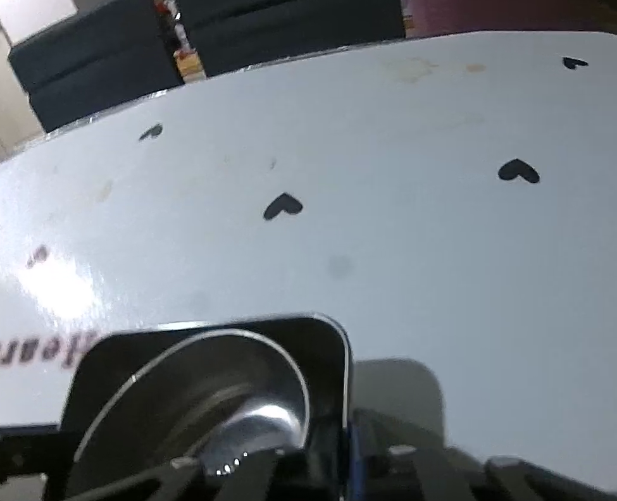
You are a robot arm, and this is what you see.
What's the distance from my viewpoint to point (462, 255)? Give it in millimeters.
232 mm.
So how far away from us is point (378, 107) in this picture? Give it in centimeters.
34.4 cm.
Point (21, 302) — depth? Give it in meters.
0.311 m.
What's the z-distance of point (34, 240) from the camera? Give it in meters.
0.360 m.
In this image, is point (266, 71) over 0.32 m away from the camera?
Yes.
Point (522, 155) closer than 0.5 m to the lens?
Yes.
